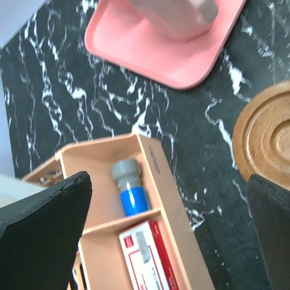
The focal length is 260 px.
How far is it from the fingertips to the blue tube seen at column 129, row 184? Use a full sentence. From the fingertips, the distance to the blue tube seen at column 129, row 184 comes to 14.0 centimeters.
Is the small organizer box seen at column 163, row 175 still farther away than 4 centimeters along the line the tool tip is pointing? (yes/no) yes
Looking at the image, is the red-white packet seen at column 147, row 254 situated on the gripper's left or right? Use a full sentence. Relative to the end effector, the red-white packet seen at column 147, row 254 falls on the left.
